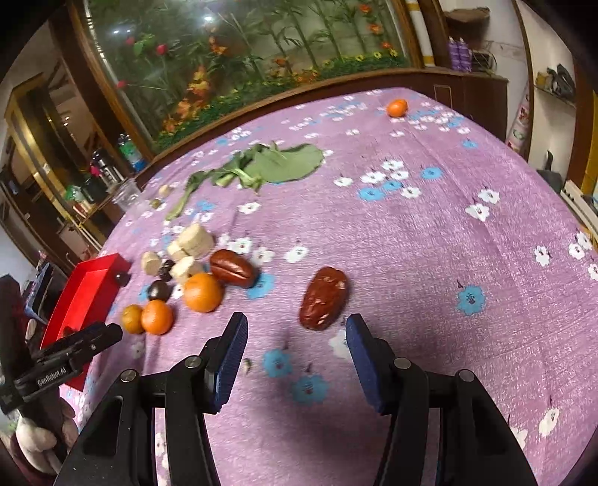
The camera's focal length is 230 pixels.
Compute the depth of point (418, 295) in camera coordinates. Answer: About 13.8 cm.
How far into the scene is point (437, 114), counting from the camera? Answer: Roughly 29.2 cm.
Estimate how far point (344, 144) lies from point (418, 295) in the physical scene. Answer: Roughly 26.4 cm in a straight line.
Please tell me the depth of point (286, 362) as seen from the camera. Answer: Approximately 14.1 cm.
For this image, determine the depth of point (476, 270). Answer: The camera is 12.9 cm from point (476, 270).
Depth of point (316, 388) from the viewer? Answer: 12.3 cm or so.
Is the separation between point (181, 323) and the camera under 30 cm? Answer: yep
